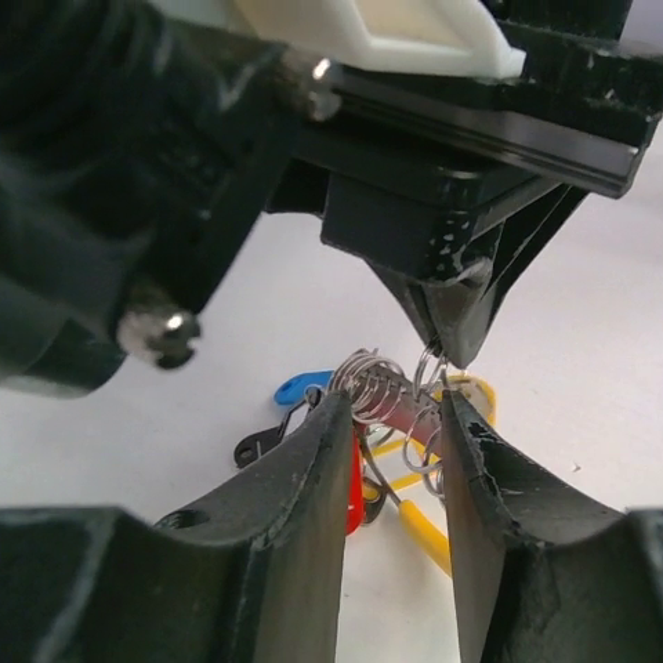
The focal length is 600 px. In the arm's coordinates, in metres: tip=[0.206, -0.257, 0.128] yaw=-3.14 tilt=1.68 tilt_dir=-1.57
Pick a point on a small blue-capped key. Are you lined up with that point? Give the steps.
Small blue-capped key: at (290, 392)
Going straight down, the gripper lands at: (398, 600)
Offset right in the image ≈ -0.054 m
Offset up in the image ≈ 0.096 m
Image right, in the arm's axes = (cos(yaw), sin(yaw)) = (cos(-3.14), sin(-3.14)) = (-1.000, -0.002)
Image up, in the arm's axes = (-sin(yaw), cos(yaw)) = (0.002, -1.000)
Move = offset right · image right + offset up · image up = -0.054 · (-1.000, -0.002) + 0.096 · (0.002, -1.000) = (0.054, -0.096) m
New position = tip + move = (0.206, -0.257) + (0.054, -0.096) = (0.260, -0.353) m
Distance to move = √(0.054² + (-0.096)²) = 0.110 m
Lined up (within 0.02 m)? 0.110 ≥ 0.02, so no
